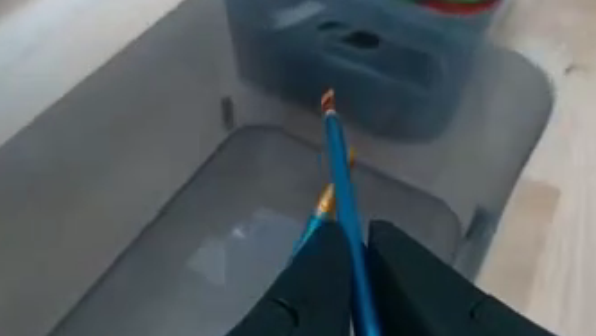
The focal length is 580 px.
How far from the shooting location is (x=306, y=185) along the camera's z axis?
0.268m

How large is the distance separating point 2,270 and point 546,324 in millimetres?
199

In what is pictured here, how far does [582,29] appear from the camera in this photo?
1.174 ft

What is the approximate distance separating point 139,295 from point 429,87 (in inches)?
5.66

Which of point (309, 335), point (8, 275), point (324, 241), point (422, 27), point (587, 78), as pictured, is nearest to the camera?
point (309, 335)

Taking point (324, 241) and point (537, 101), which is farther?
point (537, 101)

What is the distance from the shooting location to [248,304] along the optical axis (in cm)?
23.0

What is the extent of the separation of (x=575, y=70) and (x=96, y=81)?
0.875 ft

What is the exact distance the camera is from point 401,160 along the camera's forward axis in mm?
276

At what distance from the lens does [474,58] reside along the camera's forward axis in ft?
0.716

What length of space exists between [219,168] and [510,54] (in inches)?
5.38

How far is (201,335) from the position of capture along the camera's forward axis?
0.221 m

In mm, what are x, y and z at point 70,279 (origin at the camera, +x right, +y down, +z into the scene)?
(-87, 42, 223)

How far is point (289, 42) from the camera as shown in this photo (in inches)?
10.43

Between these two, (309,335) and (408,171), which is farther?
(408,171)

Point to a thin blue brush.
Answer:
(345, 198)

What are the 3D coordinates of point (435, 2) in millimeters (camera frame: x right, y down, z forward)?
(76, -91, 317)

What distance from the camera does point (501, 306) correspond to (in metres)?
0.072
